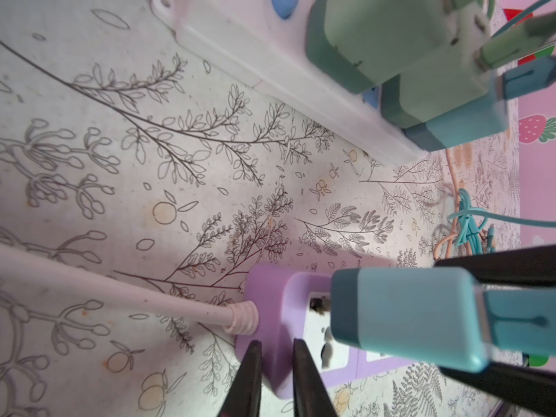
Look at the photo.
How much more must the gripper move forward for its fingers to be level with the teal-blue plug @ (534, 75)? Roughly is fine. 0.07 metres
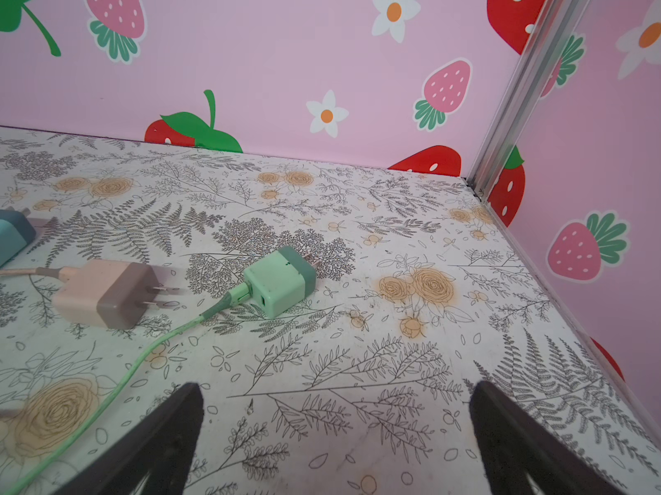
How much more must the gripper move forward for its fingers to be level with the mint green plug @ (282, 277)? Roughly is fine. 0.12 metres
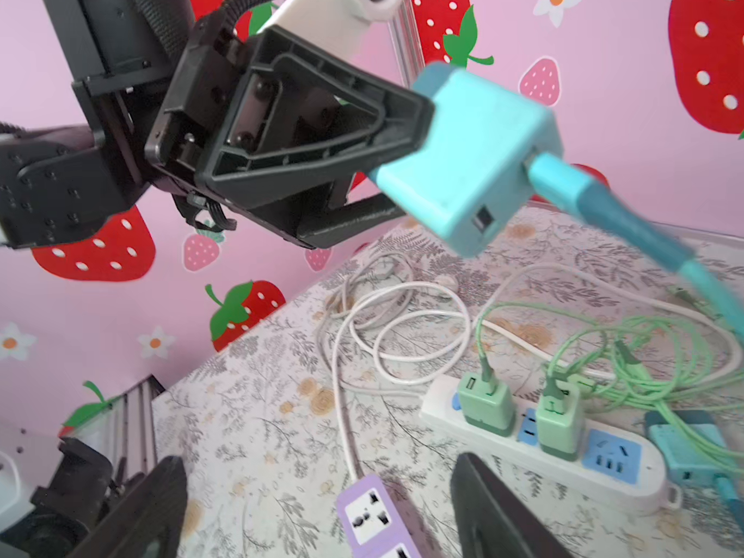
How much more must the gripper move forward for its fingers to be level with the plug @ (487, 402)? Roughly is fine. 0.18 metres
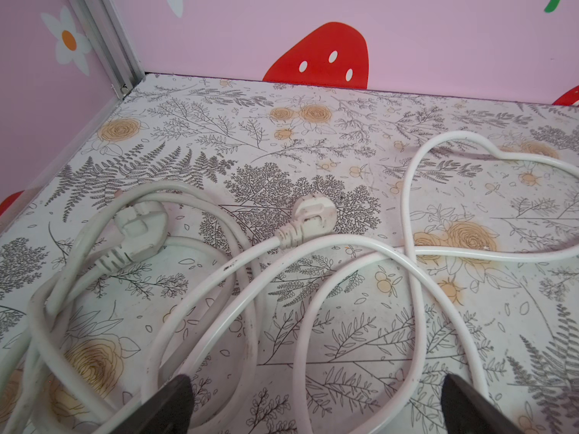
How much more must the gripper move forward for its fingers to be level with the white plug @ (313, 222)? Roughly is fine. 0.10 metres
